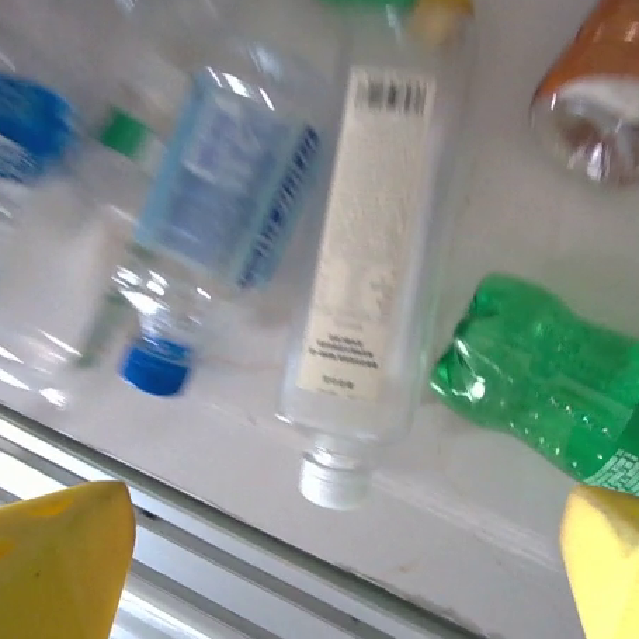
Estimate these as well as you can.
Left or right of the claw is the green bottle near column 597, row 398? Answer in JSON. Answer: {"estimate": "right"}
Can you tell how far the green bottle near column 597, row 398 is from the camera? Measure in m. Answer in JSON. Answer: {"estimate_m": 0.198}
